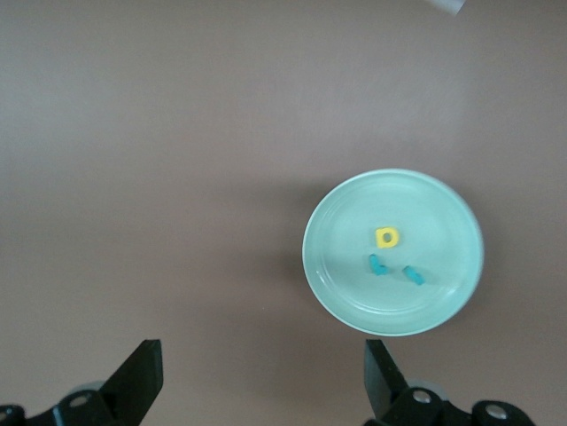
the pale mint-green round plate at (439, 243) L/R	Right
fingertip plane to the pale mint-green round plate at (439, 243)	232 millimeters
